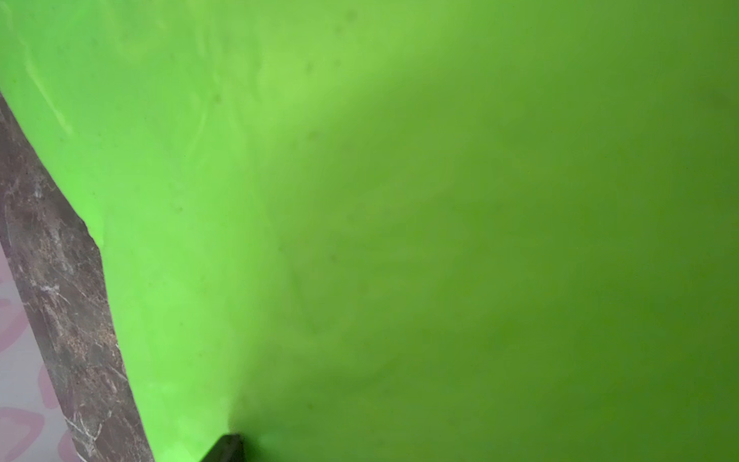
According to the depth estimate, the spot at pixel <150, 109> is 0.084 m from the camera.
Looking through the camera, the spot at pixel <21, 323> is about 0.331 m away.
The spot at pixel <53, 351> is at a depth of 0.292 m.
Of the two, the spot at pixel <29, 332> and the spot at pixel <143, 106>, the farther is the spot at pixel <29, 332>.
